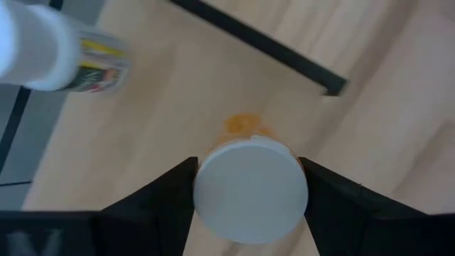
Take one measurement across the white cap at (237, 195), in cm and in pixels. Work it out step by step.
Physical size: about 4.3 cm
Edge pixels: (195, 207), (305, 177)
Size in pixels = sqrt((305 - 195)^2 + (207 - 177)^2) = 114 px
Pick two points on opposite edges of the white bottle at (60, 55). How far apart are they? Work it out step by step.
Physical size: about 4.4 cm
Edge pixels: (55, 89), (67, 17)
Size in pixels = sqrt((67 - 55)^2 + (89 - 17)^2) = 73 px
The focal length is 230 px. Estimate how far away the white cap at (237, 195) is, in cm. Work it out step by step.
Distance = focal length * physical size / size in pixels = 230 * 4.3 / 114 = 8.7 cm
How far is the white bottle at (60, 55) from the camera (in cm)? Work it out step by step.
Distance = focal length * physical size / size in pixels = 230 * 4.4 / 73 = 13.9 cm
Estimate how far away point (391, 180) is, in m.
0.32
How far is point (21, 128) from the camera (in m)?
1.36
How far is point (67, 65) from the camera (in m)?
0.14
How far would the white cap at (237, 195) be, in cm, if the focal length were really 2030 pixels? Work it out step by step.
Distance = focal length * physical size / size in pixels = 2030 * 4.3 / 114 = 76.6 cm
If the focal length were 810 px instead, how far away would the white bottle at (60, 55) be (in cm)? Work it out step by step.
Distance = focal length * physical size / size in pixels = 810 * 4.4 / 73 = 48.8 cm
